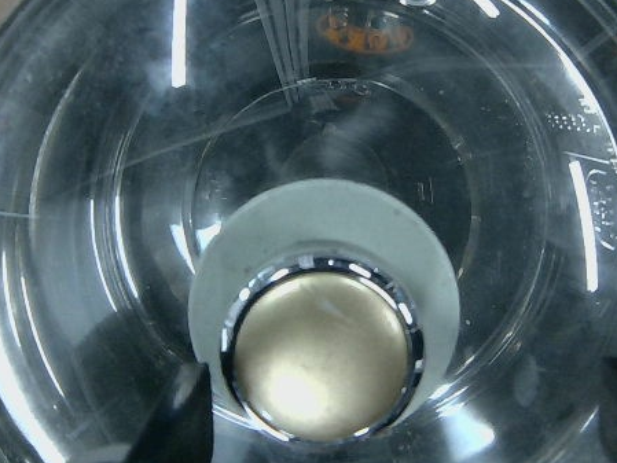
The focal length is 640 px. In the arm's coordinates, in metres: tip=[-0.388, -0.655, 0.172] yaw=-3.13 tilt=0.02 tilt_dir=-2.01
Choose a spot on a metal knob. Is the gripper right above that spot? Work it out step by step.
Metal knob: at (324, 351)
Spot straight below the gripper: (400, 377)
Offset right in the picture ~ -0.018 m
Offset up in the picture ~ 0.016 m
Picture right, in the arm's axes = (cos(yaw), sin(yaw)) = (cos(-3.13), sin(-3.13)) = (-1.000, -0.012)
Picture up, in the arm's axes = (-sin(yaw), cos(yaw)) = (0.012, -1.000)
Move = offset right * picture right + offset up * picture up = -0.018 * (-1.000, -0.012) + 0.016 * (0.012, -1.000) = (0.018, -0.016) m
Goal = tip + move = (-0.388, -0.655) + (0.018, -0.016) = (-0.370, -0.671) m
Length of the move = sqrt(0.018**2 + (-0.016)**2) = 0.024 m
Lined up (within 0.02 m)? 0.024 >= 0.02, so no
